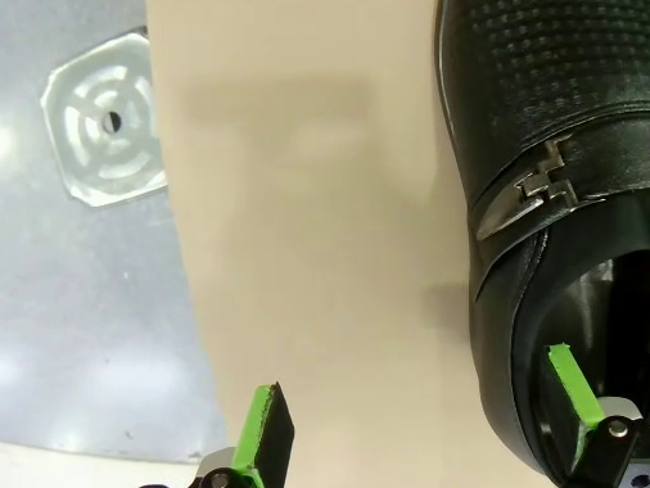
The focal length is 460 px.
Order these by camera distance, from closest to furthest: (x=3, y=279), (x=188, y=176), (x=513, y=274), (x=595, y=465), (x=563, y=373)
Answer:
1. (x=595, y=465)
2. (x=563, y=373)
3. (x=513, y=274)
4. (x=188, y=176)
5. (x=3, y=279)

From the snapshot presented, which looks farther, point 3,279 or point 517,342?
point 3,279

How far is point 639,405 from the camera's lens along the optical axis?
143 millimetres

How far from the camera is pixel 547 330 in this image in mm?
134

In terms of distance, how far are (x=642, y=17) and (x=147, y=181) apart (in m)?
0.70

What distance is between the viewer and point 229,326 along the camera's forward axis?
8.86 inches

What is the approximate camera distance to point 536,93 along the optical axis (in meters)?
0.13

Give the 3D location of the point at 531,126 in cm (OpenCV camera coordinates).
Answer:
(6.3, -3.7, 13.0)

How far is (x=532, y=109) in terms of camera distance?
0.426ft

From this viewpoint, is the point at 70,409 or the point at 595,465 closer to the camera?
the point at 595,465

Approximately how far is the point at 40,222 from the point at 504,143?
1.35m

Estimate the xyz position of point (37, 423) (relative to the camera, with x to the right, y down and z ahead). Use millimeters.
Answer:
(-1107, 661, 1446)

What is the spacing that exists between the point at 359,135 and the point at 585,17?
0.336ft

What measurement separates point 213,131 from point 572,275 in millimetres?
152

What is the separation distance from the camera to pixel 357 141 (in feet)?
0.63

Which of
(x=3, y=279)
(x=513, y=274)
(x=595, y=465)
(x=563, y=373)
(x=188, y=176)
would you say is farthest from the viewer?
(x=3, y=279)

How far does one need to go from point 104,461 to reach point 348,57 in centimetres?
173.0

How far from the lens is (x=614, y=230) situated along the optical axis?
0.352 feet

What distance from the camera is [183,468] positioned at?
55.98 inches

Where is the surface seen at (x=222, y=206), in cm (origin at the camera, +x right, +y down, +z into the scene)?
(-4.6, -1.7, 20.5)

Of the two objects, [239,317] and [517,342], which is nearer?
[517,342]

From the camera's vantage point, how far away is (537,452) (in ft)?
0.47

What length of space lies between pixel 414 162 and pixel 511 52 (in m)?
0.07
